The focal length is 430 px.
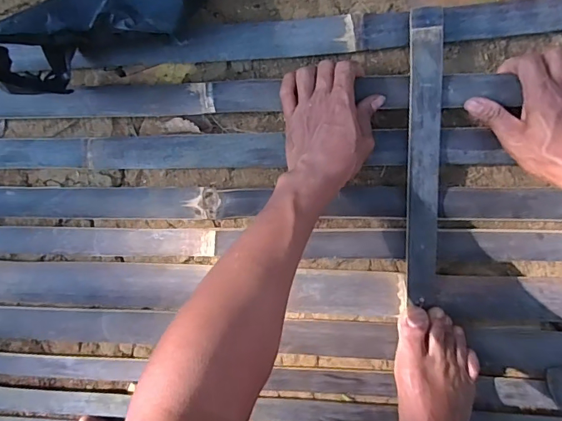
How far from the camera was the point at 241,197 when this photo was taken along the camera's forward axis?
19.78 inches

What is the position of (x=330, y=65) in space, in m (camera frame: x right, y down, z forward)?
(0.049, -0.150, 0.440)

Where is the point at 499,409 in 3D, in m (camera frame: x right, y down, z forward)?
(0.246, 0.223, 0.557)

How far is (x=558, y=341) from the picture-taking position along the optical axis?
20.59 inches

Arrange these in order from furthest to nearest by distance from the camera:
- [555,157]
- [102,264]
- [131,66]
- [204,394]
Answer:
[102,264]
[131,66]
[555,157]
[204,394]

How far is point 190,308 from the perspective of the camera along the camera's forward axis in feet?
0.988

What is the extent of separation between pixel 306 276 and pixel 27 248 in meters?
0.342

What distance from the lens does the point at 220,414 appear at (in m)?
0.268

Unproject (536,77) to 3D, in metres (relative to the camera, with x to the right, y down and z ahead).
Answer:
(0.234, -0.126, 0.418)

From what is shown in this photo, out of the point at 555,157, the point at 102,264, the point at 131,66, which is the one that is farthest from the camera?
the point at 102,264

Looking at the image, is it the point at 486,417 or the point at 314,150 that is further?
the point at 486,417

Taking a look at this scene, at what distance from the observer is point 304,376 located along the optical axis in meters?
0.549

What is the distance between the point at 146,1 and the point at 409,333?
430 mm

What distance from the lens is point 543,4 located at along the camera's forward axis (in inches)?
17.30

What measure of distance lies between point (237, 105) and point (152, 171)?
5.22 inches

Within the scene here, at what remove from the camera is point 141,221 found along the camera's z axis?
0.520 metres

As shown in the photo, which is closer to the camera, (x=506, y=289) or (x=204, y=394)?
(x=204, y=394)

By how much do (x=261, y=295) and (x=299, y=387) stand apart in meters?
0.279

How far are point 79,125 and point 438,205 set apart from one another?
1.378ft

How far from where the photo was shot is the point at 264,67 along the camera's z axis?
1.564 ft

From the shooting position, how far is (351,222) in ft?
1.687

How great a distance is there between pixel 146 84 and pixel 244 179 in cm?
15.9

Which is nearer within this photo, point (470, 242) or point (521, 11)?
point (521, 11)
